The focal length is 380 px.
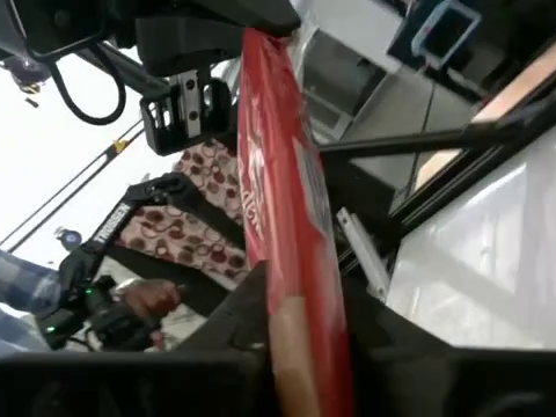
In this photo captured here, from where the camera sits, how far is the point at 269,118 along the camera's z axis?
0.306 ft

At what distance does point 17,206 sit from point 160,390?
3253 millimetres

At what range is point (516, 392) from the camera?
38 mm

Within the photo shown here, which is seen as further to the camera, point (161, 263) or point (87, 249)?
point (161, 263)

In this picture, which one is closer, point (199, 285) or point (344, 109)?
point (199, 285)

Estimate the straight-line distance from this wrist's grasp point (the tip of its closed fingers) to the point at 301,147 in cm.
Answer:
4.0

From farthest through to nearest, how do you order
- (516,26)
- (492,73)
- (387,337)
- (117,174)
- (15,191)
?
(117,174), (15,191), (492,73), (516,26), (387,337)

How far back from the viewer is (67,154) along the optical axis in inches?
114.76

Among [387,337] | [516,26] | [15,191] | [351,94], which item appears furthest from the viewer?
[351,94]

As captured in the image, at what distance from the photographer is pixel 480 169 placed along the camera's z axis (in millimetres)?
470

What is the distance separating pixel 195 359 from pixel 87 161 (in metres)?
3.381

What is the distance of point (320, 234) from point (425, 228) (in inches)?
19.79

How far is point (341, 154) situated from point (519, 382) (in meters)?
0.499

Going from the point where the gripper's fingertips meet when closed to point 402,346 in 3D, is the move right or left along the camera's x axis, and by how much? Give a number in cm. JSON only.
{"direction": "right", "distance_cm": 1.8}

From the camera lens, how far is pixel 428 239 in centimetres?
51.3

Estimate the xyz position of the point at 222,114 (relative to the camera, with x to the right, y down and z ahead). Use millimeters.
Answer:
(-35, -59, 233)

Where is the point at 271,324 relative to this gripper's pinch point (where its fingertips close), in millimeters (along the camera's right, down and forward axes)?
(-3, 2, -43)

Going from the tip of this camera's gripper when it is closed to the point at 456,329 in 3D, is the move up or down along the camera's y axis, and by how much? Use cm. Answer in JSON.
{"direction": "down", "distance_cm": 9.2}

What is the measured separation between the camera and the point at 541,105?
0.406m

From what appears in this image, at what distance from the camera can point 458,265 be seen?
0.415 m

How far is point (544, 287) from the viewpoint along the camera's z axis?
0.296 metres

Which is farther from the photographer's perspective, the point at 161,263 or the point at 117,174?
the point at 117,174

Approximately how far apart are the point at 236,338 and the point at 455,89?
2703 millimetres

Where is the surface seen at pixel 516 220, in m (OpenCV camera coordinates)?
(0.224, 0.012, 0.372)

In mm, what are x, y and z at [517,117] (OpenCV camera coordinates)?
(255, -97, 422)

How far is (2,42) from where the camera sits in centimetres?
16.8
